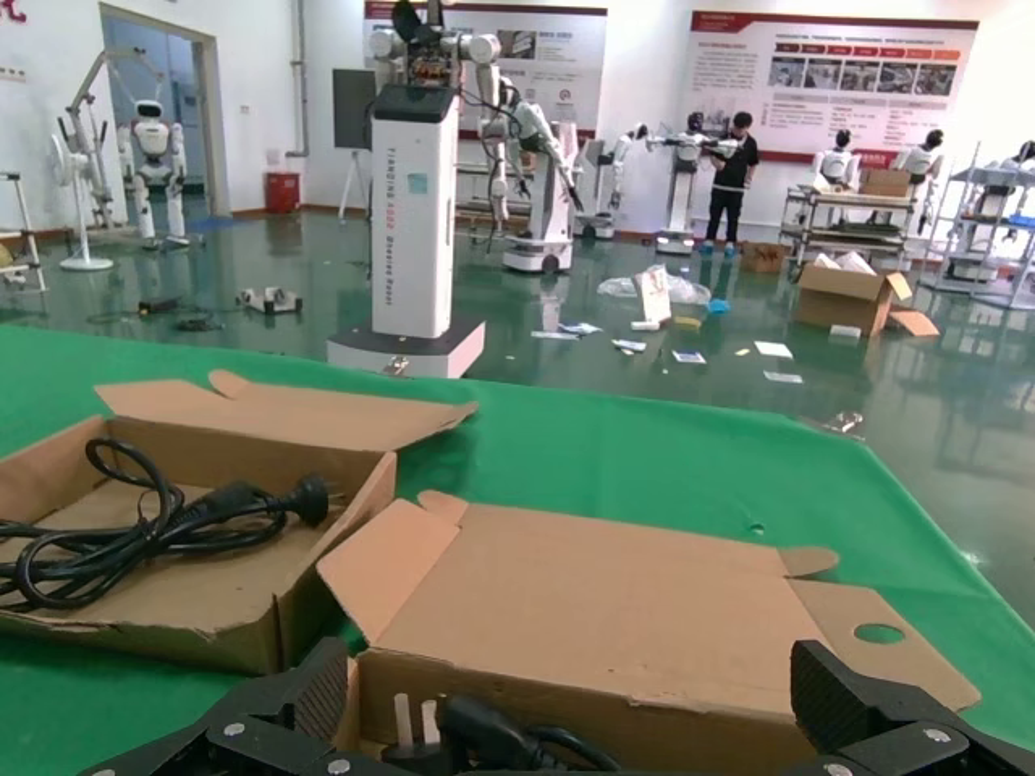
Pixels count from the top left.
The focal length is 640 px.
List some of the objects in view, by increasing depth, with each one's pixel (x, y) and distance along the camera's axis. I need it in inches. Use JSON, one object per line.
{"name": "black power cable", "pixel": [476, 731], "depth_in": 10.0}
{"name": "open cardboard box", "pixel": [670, 650], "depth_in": 12.7}
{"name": "black power cable", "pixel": [57, 569], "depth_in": 14.4}
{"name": "open cardboard box", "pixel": [254, 403], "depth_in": 26.5}
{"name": "white humanoid robot", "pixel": [414, 112], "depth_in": 93.9}
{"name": "metal cart", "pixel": [16, 272], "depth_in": 161.2}
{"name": "open cardboard box", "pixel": [828, 298], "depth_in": 175.2}
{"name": "clear plastic bag", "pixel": [681, 290], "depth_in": 189.3}
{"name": "white standing fan", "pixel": [67, 167], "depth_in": 193.8}
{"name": "white humanoid robot", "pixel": [160, 143], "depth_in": 210.0}
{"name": "metal cart", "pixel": [987, 277], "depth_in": 213.6}
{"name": "white humanoid robot", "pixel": [545, 246], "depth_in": 220.5}
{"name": "white humanoid robot", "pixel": [924, 162], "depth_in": 220.5}
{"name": "white humanoid robot", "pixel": [836, 168], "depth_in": 233.9}
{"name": "metal cart", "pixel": [799, 225], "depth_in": 235.5}
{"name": "wall poster", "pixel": [804, 80], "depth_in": 239.0}
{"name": "white humanoid robot", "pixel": [676, 238], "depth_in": 255.1}
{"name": "red box", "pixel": [282, 189], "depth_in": 261.6}
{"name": "white humanoid robot", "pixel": [600, 223], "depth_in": 264.6}

